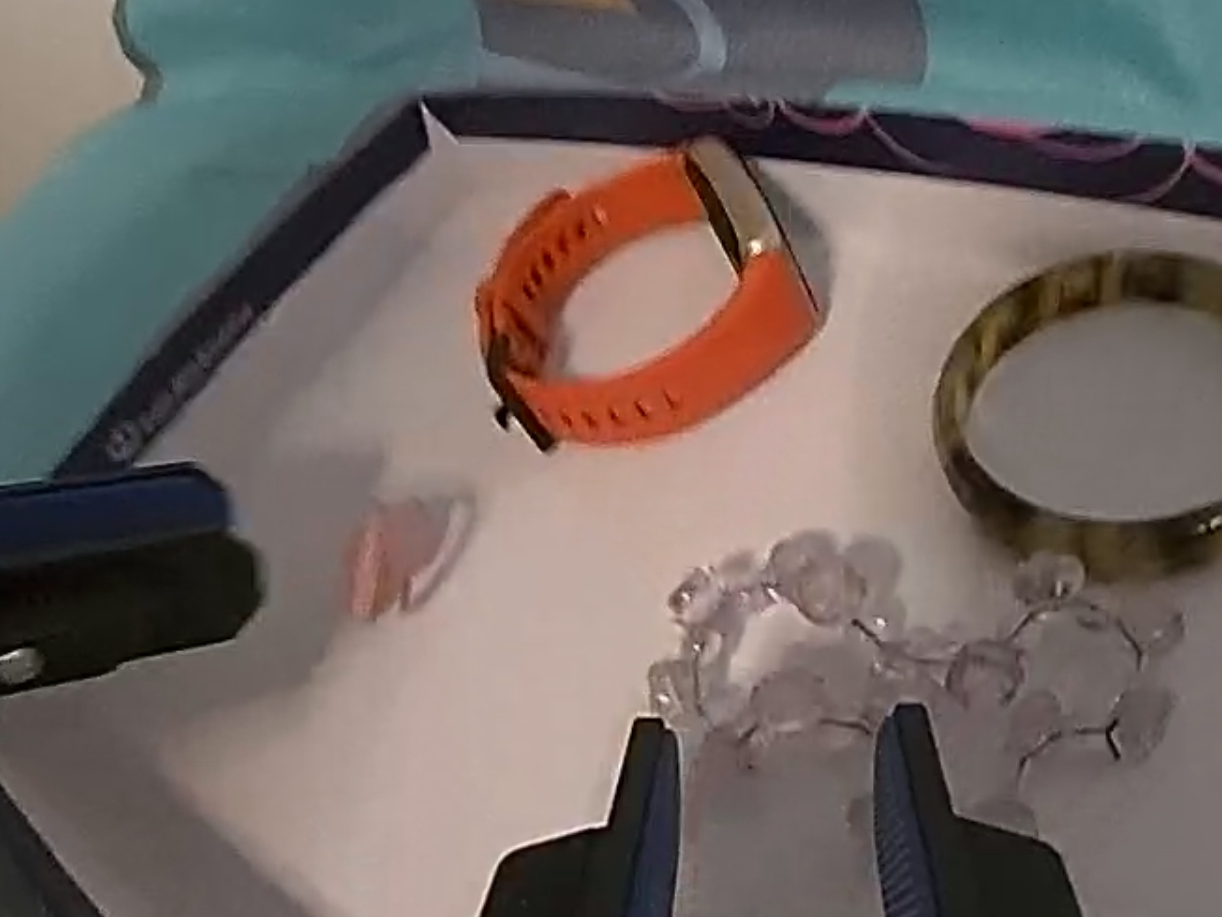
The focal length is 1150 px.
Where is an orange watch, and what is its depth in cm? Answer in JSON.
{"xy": [765, 317], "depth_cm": 19.5}
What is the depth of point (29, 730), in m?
0.210
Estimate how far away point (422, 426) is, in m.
0.228
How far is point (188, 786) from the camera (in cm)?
18.6
